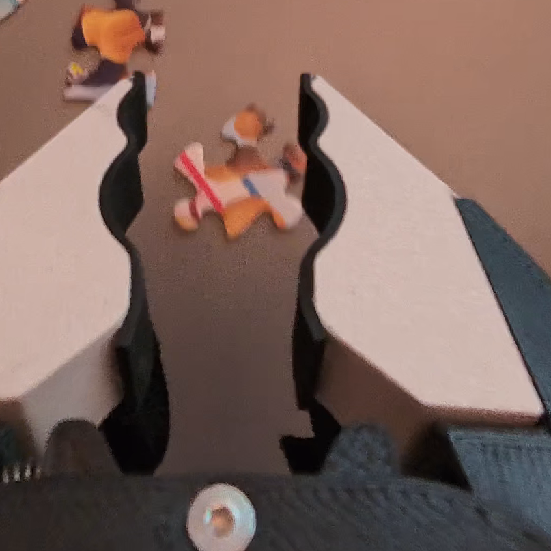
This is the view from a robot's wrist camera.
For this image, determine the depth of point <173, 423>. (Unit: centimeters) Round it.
19 centimeters
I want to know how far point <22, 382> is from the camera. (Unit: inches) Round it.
3 inches
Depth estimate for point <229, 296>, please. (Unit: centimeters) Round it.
19 centimeters
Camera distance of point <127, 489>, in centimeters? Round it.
6 centimeters
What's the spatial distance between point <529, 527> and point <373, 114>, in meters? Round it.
0.15 meters
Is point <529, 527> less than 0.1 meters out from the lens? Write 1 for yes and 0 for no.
1
